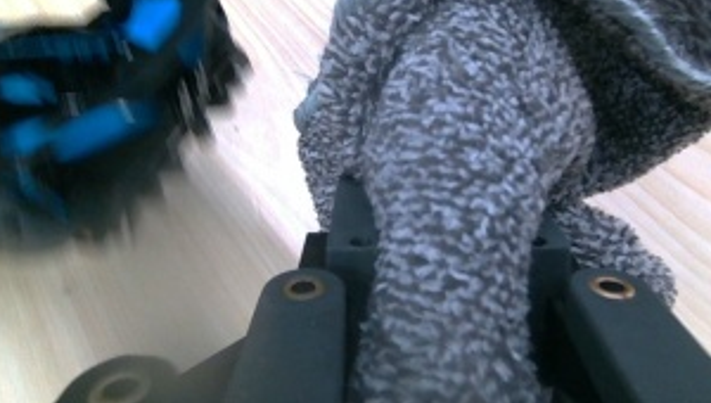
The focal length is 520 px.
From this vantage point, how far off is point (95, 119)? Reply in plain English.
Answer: Looking through the camera, point (95, 119) is about 108 mm away.
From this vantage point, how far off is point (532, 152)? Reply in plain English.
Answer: Looking through the camera, point (532, 152) is about 77 mm away.
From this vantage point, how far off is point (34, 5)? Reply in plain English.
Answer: Looking through the camera, point (34, 5) is about 271 mm away.
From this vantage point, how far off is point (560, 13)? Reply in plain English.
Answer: Looking through the camera, point (560, 13) is about 86 mm away.
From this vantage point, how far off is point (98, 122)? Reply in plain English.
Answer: Looking through the camera, point (98, 122) is about 108 mm away.
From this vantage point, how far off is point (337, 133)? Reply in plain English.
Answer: Looking through the camera, point (337, 133) is about 99 mm away.
